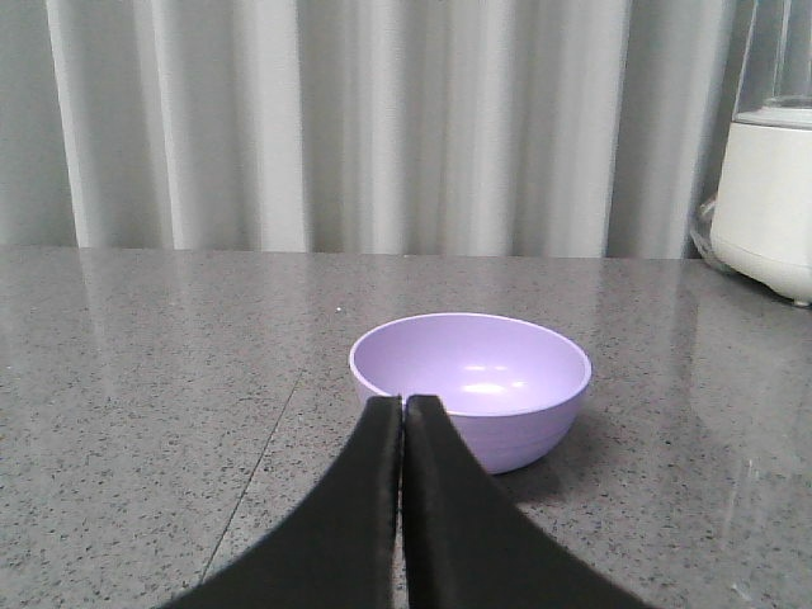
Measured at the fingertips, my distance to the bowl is 28.5 centimeters.
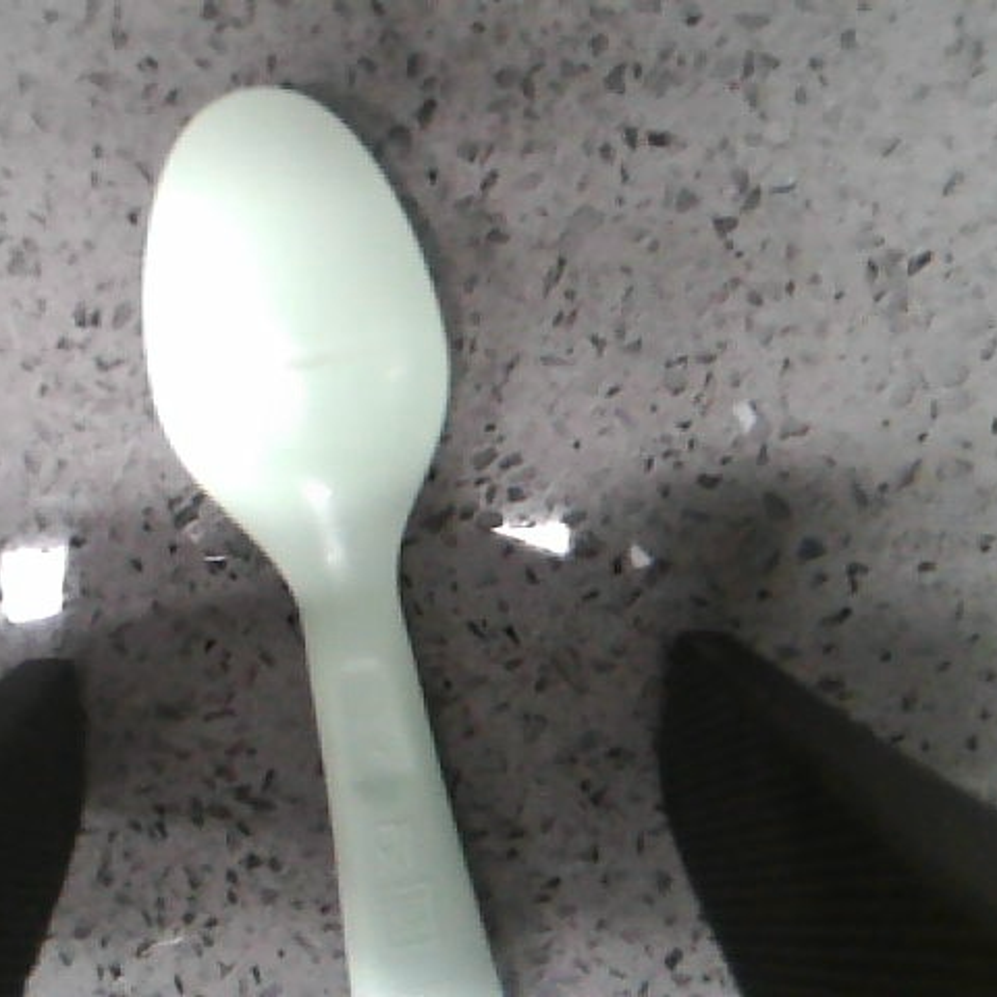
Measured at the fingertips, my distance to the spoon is 4.7 centimeters.
